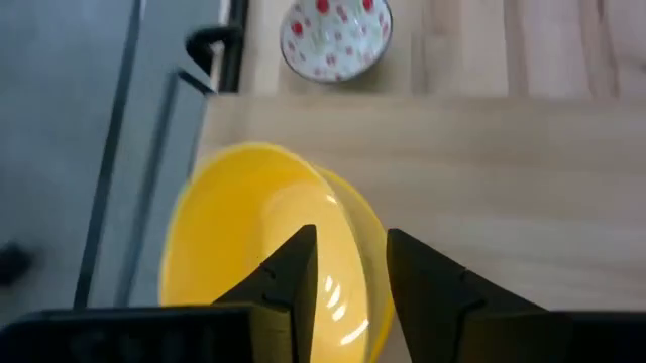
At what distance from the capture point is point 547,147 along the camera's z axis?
20.6cm

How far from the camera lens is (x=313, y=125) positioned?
244mm

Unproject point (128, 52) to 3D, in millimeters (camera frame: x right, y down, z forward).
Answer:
(-955, -641, 1568)

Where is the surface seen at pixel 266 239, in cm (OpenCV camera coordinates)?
(-4.0, 3.7, 22.0)

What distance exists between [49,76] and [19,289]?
1.054 meters

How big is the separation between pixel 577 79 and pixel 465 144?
0.763ft

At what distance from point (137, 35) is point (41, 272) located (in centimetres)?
117.2

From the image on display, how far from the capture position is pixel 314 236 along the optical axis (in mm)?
99

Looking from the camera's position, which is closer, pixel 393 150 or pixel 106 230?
pixel 393 150

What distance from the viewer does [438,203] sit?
8.53 inches

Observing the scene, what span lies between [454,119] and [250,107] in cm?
15.0

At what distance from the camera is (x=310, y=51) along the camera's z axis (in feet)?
1.258

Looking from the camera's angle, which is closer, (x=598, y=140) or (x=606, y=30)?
(x=598, y=140)

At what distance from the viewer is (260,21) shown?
44.9 cm

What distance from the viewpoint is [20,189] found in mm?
1552

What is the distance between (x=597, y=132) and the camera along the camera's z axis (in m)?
0.200

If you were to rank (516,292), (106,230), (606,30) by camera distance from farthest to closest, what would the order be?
(106,230) > (606,30) > (516,292)
